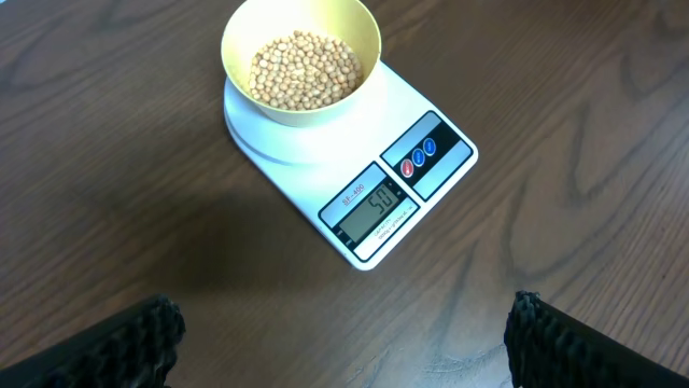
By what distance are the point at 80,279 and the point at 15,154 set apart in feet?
0.459

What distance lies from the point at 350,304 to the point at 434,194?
0.113 meters

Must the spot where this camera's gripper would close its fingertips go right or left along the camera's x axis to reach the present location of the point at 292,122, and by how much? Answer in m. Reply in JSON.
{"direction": "left", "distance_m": 0.041}

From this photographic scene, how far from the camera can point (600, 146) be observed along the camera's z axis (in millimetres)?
329

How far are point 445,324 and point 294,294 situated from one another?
12.1 cm

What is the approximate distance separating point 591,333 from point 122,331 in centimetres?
9.7

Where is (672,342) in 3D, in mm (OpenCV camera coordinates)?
(256, 116, 273)

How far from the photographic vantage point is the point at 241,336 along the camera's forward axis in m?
0.268

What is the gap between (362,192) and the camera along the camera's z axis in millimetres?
288

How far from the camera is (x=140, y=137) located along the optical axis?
0.323m

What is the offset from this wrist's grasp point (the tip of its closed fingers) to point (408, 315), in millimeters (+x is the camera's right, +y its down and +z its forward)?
(50, 61, 181)

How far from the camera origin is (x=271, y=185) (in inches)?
12.17

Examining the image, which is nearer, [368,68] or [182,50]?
[368,68]

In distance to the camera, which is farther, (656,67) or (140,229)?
(656,67)

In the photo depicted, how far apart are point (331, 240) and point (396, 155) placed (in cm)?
9.2

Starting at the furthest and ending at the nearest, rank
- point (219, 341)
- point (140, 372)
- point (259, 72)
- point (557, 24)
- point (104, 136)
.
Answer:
1. point (557, 24)
2. point (104, 136)
3. point (259, 72)
4. point (219, 341)
5. point (140, 372)

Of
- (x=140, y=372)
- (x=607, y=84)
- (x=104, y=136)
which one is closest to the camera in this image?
(x=140, y=372)

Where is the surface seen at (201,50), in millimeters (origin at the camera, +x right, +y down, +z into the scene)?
(-149, -148, 357)

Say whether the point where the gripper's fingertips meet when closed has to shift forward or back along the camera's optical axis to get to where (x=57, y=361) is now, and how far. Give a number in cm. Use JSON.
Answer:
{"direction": "back", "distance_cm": 3.8}

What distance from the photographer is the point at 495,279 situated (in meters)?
0.286

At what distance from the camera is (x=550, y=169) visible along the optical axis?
1.051ft

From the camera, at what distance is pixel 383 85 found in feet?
1.012

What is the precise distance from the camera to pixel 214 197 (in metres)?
0.304

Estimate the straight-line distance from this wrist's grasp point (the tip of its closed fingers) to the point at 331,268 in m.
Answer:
0.193

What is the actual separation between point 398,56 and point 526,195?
7.28 inches

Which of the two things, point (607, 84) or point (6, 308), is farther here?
point (607, 84)

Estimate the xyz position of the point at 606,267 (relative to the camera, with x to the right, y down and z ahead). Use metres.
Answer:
(0.219, 0.061, 0.291)
